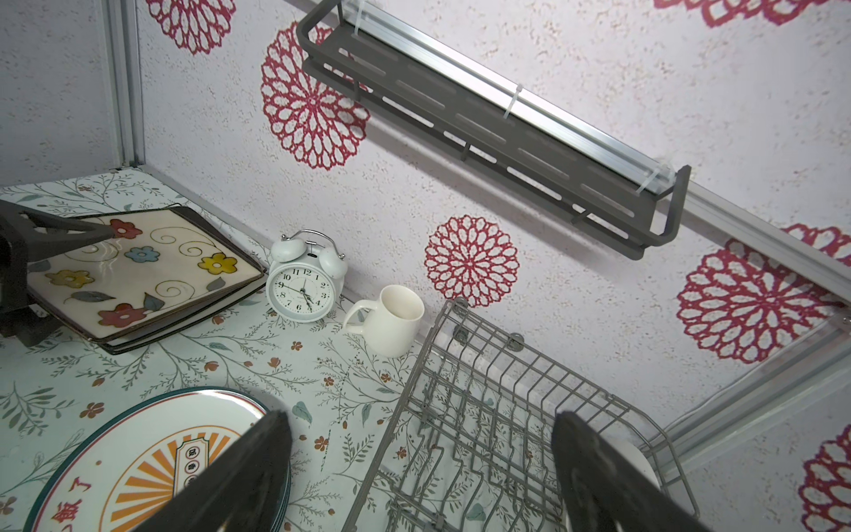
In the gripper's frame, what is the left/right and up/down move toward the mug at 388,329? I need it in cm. 6 cm left; 22 cm down
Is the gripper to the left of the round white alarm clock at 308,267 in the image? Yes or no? No
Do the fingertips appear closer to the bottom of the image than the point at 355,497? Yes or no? No
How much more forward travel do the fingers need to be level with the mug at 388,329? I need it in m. ~0.32 m
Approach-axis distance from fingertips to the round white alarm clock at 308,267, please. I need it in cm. ~32 cm
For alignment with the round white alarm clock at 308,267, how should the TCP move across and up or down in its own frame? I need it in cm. 17 cm left; 11 cm down
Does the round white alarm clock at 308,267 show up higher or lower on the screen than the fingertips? Higher
